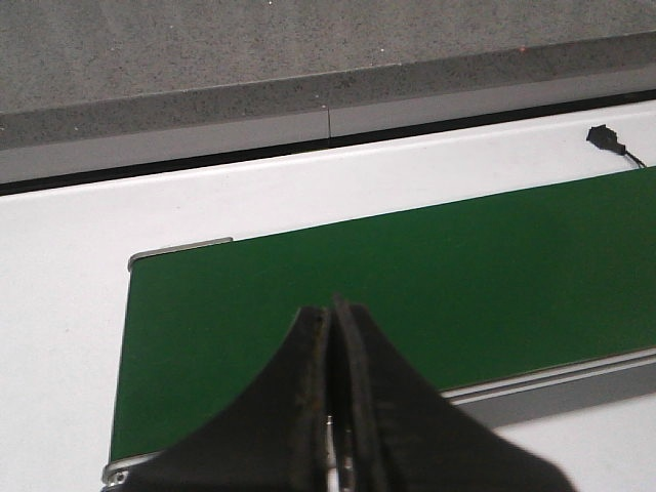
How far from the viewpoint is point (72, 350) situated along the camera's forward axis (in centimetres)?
40.5

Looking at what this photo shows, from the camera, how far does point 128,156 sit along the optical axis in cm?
54.6

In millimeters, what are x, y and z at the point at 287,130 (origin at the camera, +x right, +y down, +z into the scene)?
(-45, -102, 551)

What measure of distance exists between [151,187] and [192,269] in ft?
0.682

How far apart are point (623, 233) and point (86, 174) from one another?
20.41 inches

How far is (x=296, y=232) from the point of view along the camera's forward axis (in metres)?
0.389

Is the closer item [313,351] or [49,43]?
[313,351]

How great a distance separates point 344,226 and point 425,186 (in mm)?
158

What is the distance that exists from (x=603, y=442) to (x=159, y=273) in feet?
1.064

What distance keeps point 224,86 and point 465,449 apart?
47.7 centimetres

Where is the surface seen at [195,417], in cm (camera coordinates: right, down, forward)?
(-7.7, 11.2, 29.1)

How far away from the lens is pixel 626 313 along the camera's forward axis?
321 mm

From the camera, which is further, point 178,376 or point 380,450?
point 178,376

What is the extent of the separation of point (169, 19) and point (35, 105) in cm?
20.0

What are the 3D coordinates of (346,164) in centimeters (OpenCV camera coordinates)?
(2.0, -6.4, 54.8)

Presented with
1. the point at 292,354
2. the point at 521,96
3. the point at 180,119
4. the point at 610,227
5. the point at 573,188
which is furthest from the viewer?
the point at 521,96

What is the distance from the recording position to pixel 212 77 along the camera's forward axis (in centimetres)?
50.6

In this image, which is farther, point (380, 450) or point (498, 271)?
point (498, 271)

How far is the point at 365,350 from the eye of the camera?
3.58 inches

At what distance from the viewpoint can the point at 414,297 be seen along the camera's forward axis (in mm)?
339

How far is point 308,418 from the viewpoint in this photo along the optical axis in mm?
70

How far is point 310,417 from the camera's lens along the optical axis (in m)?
0.070

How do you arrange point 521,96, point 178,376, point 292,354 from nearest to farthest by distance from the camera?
point 292,354 → point 178,376 → point 521,96
